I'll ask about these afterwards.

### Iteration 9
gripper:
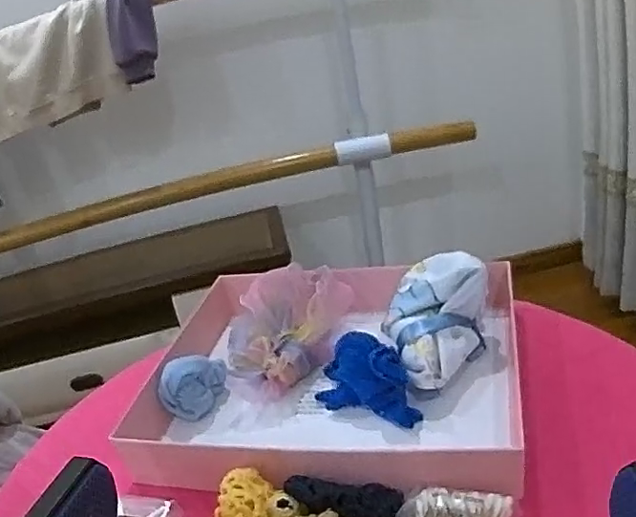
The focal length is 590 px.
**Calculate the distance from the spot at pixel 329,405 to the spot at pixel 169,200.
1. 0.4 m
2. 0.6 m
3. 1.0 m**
3.


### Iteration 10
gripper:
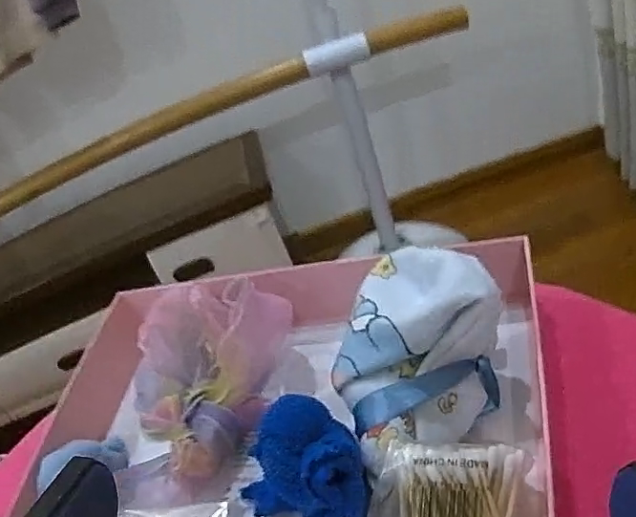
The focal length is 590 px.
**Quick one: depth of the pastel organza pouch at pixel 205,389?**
0.3 m.

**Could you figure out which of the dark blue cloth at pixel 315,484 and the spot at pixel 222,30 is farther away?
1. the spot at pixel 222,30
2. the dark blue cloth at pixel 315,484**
1.

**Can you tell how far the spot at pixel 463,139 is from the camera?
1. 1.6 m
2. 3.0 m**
1.

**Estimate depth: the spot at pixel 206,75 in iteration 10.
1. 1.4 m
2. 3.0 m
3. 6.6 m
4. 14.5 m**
1.

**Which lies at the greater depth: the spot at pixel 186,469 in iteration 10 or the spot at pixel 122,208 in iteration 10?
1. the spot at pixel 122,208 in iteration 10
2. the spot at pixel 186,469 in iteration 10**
1.


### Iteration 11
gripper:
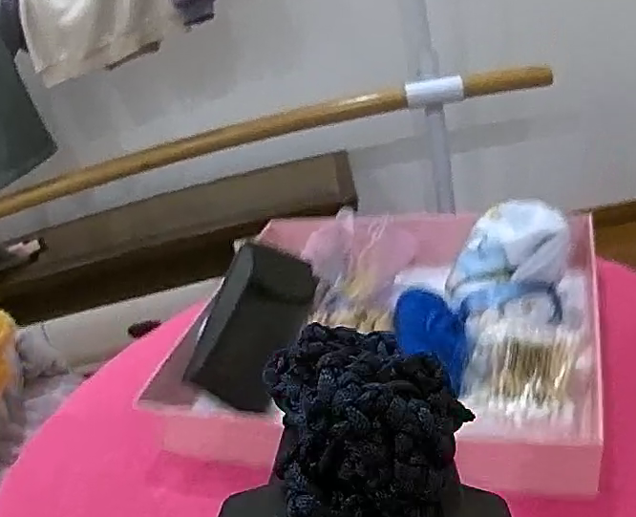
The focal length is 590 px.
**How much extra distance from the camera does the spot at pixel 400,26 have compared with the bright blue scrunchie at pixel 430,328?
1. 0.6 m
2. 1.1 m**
2.

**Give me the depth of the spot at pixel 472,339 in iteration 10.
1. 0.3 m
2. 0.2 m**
1.

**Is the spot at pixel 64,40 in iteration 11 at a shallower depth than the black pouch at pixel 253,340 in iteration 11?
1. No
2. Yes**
1.

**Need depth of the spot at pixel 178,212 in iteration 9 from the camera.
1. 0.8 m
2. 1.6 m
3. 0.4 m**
2.

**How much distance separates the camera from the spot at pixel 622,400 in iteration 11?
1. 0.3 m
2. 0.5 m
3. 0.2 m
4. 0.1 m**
1.

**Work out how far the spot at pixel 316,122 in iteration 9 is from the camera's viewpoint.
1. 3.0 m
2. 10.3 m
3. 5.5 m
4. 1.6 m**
4.

